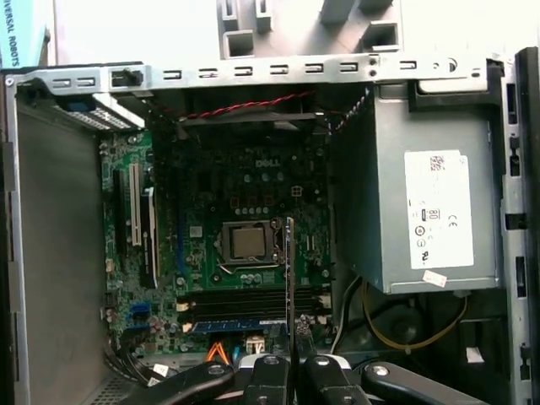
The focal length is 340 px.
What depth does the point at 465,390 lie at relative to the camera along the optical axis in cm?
28.0

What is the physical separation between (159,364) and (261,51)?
357 mm

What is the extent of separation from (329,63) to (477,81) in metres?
0.095

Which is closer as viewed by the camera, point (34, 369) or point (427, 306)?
point (34, 369)

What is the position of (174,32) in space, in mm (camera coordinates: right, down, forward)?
(-107, -196, 374)

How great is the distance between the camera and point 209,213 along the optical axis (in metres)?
0.361

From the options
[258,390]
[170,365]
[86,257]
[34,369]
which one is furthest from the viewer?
[170,365]

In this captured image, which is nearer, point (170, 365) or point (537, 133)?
point (537, 133)

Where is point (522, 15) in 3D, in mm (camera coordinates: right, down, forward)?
(290, -219, 379)

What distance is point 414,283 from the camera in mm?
221

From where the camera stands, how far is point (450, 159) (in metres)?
0.222

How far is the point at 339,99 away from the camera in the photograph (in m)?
0.254

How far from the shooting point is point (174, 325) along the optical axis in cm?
35.8

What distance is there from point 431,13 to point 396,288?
0.333m

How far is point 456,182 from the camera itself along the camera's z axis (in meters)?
0.222

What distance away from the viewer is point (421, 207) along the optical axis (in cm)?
22.1

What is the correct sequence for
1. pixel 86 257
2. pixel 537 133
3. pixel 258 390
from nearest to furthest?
pixel 258 390, pixel 537 133, pixel 86 257

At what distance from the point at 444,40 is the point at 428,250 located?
285mm

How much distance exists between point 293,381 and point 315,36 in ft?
1.185

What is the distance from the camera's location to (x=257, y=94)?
8.54 inches

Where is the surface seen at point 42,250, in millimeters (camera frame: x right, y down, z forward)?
(-183, 35, 267)

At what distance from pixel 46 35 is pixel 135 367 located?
1.155ft

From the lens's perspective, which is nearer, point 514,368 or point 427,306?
point 514,368
